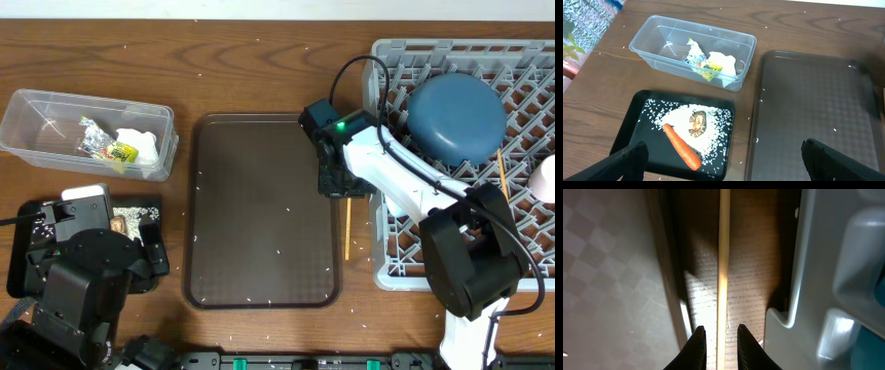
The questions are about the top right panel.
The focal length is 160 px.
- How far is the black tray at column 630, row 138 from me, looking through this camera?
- Estimated at 41.4 cm.
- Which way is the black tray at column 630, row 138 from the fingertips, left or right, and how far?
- Probably 24.0 cm left.
